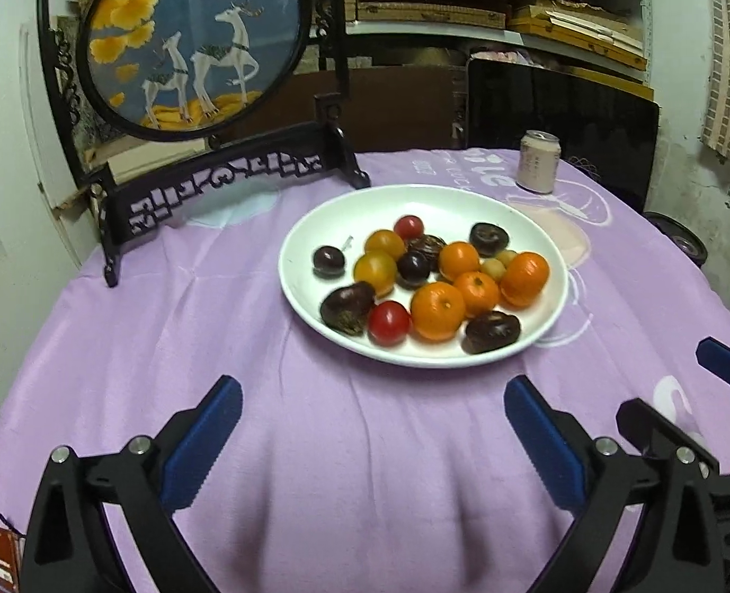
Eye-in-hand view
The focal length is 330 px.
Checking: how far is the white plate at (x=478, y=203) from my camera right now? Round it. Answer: 14in.
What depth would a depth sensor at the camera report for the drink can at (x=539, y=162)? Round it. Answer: 16in.
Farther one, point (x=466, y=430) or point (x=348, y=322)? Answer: Point (x=348, y=322).
